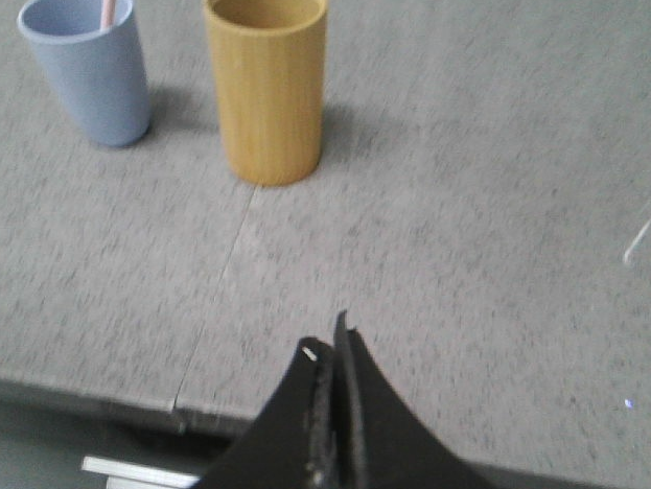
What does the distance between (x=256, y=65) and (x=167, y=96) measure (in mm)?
191

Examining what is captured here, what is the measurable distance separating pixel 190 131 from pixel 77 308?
186mm

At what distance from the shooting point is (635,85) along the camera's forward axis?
51.4 cm

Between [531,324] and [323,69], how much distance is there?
0.225 meters

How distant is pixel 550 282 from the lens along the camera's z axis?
364mm

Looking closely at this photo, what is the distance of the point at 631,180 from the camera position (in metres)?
0.430

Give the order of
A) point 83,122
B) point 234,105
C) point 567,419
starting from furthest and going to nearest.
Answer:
point 83,122 → point 234,105 → point 567,419

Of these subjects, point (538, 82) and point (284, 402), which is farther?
point (538, 82)

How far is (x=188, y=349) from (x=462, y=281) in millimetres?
190

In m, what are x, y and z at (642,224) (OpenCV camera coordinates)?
(0.243, -0.016, 0.399)

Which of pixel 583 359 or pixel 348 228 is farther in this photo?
pixel 348 228

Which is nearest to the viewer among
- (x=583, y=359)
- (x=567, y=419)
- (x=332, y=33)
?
(x=567, y=419)

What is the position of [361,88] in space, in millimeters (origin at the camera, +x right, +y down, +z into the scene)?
(35, -153, 501)

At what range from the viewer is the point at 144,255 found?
0.369 meters

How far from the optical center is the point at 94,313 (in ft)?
1.112

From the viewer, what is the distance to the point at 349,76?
1.677ft

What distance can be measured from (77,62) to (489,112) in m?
0.348

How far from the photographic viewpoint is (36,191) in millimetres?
405

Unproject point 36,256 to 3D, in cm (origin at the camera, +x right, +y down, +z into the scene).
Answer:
(-20.5, 0.8, 36.6)

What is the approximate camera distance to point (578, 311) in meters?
0.349

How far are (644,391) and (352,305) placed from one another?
182mm

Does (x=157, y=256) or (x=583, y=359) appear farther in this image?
(x=157, y=256)

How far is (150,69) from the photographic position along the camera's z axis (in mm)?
508
